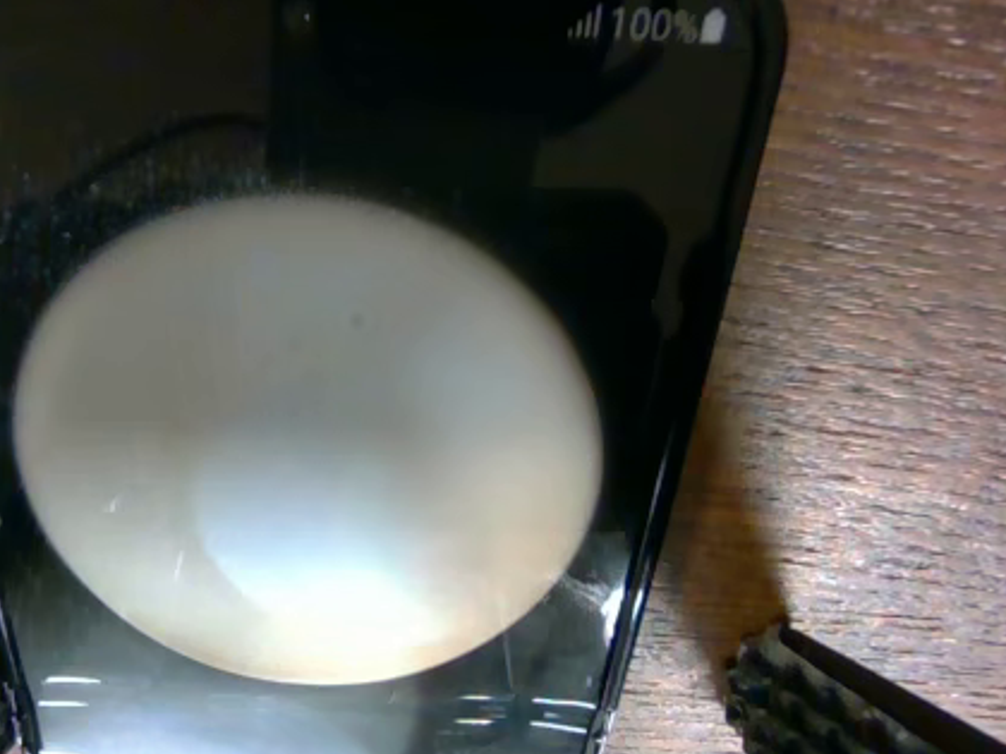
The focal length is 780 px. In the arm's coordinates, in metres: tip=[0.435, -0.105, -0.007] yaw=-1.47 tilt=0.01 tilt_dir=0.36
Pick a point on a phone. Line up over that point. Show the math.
Phone: at (520, 99)
Where the gripper would land: (389, 664)
Offset right in the picture ≈ 0.011 m
Offset up in the picture ≈ 0.065 m
Picture right, in the arm's axes = (cos(yaw), sin(yaw)) = (cos(-1.47), sin(-1.47)) = (0.101, -0.995)
Picture up, in the arm's axes = (-sin(yaw), cos(yaw)) = (0.995, 0.101)
Move = offset right · picture right + offset up · picture up = 0.011 · (0.101, -0.995) + 0.065 · (0.995, 0.101) = (0.066, -0.004) m
Target = tip + move = (0.435, -0.105) + (0.066, -0.004) = (0.501, -0.109) m
Distance to move = √(0.066² + (-0.004)²) = 0.066 m
Lined up already (within 0.02 m)? 0.066 ≥ 0.02, so no
